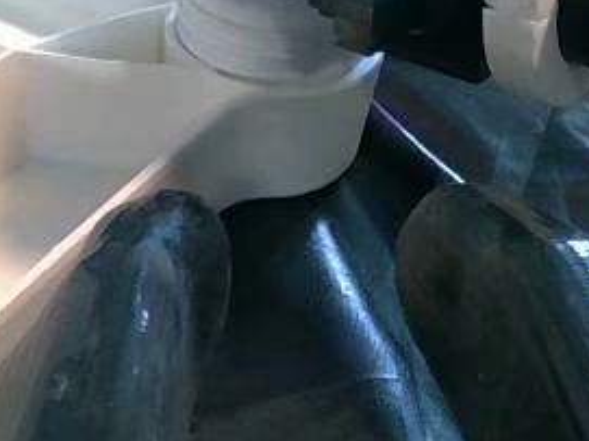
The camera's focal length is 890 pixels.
camera-to-pixel (79, 109) distance - 0.195 m
pixel (203, 329) distance to camera - 0.082 m
line length pixel (203, 329) to pixel (359, 216) - 0.132 m
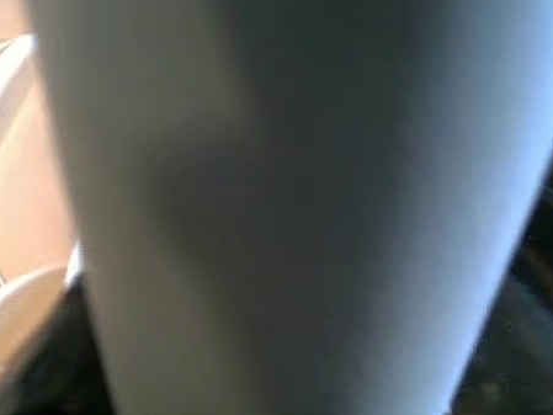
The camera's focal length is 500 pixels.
camera-to-pixel (437, 235) distance - 0.054 m
pixel (134, 143) distance to camera - 0.052 m
line length pixel (315, 75) to pixel (408, 302) - 0.028 m
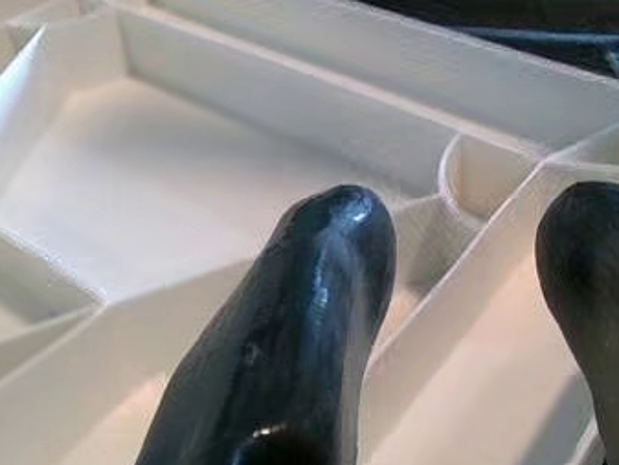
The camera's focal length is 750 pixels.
camera-to-pixel (566, 70) distance - 0.229 m
pixel (256, 300) distance to camera - 0.072 m
line length pixel (509, 26) to pixel (427, 359) - 0.205 m
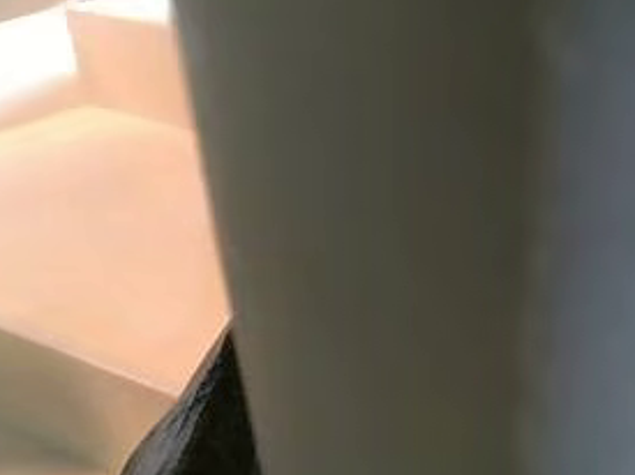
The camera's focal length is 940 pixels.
camera-to-pixel (204, 404) distance - 0.072 m
pixel (158, 443) distance to camera - 0.072 m
line length pixel (513, 127) to pixel (225, 436) - 0.034 m
